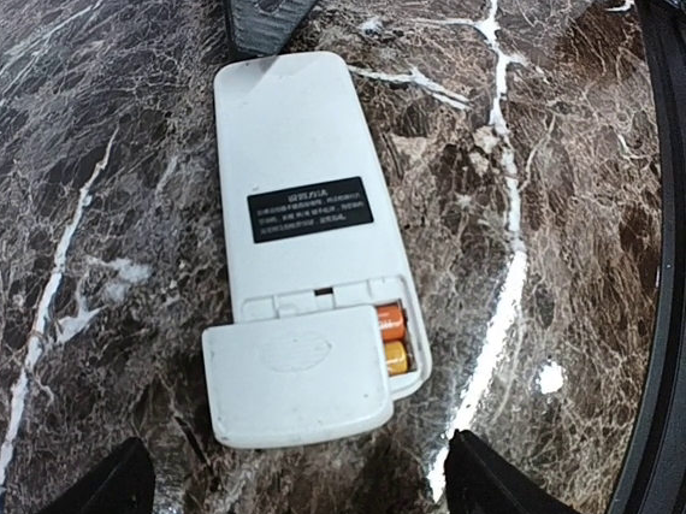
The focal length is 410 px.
Q: Give me a length estimate for the black printed label. [cm]
A: 3.7
Q: What's the distance from my viewpoint to the black printed label? [cm]
A: 12.7
